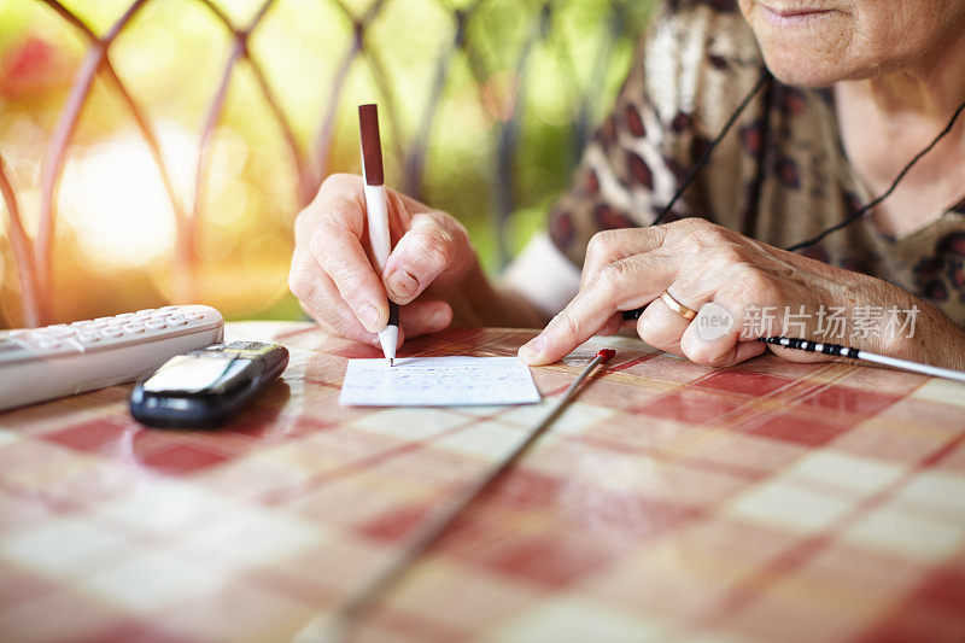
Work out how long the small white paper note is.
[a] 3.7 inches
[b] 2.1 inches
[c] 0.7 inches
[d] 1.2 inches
a
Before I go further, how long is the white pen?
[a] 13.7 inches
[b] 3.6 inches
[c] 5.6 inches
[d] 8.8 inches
c
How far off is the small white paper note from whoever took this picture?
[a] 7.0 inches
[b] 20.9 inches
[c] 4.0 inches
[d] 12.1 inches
b
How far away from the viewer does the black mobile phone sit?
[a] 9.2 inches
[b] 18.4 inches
b
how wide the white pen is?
0.5 inches
